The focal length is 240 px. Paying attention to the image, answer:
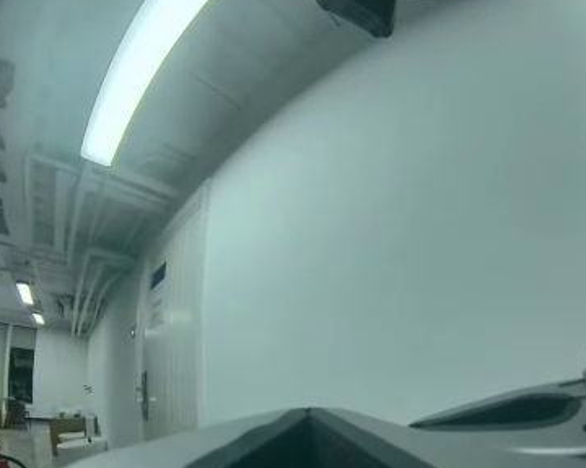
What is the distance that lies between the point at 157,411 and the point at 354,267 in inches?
49.96

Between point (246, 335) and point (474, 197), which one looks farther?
point (246, 335)

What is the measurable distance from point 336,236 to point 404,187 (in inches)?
7.74

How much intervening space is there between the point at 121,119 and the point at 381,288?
1241 millimetres

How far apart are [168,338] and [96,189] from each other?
3.632 ft

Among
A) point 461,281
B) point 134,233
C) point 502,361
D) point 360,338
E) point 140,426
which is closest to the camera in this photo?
point 502,361

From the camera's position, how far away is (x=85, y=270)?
210.8cm

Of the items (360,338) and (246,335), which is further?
(246,335)

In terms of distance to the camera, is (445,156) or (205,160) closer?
(445,156)

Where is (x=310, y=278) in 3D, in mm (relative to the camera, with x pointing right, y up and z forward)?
(43, -113, 614)

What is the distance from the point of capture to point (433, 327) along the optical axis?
38.0cm

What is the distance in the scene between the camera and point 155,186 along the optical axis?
4.879 feet

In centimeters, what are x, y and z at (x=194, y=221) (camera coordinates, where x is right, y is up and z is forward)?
(-49.9, 7.3, 122.7)

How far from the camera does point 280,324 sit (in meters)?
0.625

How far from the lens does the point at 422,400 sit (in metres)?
0.335

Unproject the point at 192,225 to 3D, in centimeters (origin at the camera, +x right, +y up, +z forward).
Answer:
(-51.0, 5.7, 123.1)

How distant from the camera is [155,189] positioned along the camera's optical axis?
1493 mm

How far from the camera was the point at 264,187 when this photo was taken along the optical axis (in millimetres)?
900

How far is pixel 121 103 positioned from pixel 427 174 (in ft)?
3.830

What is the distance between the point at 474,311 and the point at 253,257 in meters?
0.640

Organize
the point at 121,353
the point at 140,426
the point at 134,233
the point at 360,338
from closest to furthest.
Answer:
the point at 360,338 → the point at 140,426 → the point at 121,353 → the point at 134,233

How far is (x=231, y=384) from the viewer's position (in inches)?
26.51

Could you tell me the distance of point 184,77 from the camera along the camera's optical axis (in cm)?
115.1
